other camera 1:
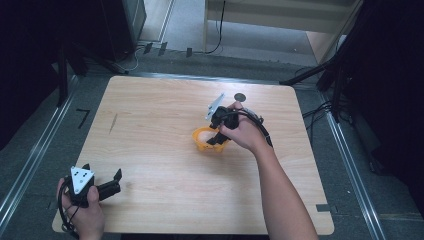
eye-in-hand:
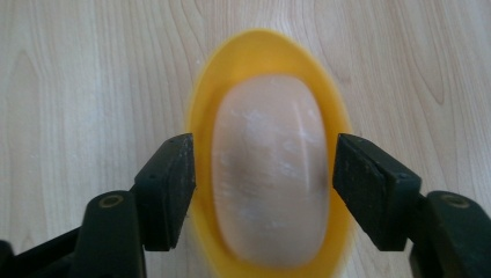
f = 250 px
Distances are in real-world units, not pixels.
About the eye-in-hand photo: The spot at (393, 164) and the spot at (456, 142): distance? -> Roughly 138 millimetres
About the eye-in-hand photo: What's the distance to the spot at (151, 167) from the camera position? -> Roughly 72 millimetres
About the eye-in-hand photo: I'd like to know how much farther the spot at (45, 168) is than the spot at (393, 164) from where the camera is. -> Roughly 95 millimetres
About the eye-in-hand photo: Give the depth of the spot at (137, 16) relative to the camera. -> Roughly 184 millimetres
